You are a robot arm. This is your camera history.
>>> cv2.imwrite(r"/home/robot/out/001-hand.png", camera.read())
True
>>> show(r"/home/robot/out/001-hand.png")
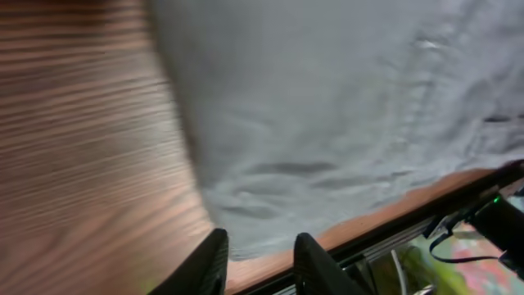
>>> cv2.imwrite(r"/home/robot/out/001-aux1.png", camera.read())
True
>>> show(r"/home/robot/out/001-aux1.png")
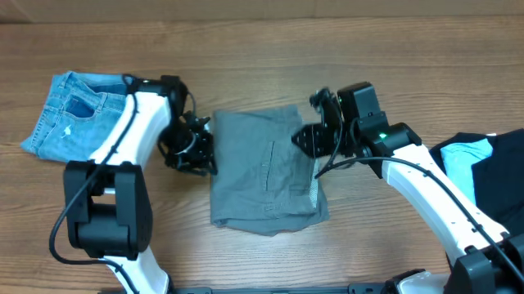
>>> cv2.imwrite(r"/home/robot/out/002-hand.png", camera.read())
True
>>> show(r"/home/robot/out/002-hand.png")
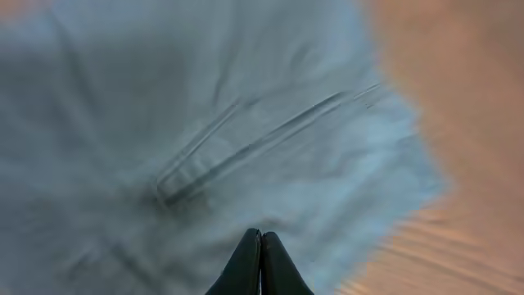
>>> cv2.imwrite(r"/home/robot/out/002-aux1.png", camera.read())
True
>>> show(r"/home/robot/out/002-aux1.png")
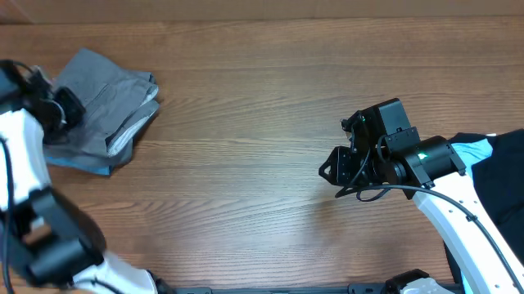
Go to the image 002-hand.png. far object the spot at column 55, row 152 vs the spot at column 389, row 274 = The spot at column 389, row 274.
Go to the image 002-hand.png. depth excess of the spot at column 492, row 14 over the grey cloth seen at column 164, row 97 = 12 cm.
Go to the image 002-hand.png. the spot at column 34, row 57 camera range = 19 cm.
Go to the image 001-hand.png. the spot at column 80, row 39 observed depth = 10 cm.
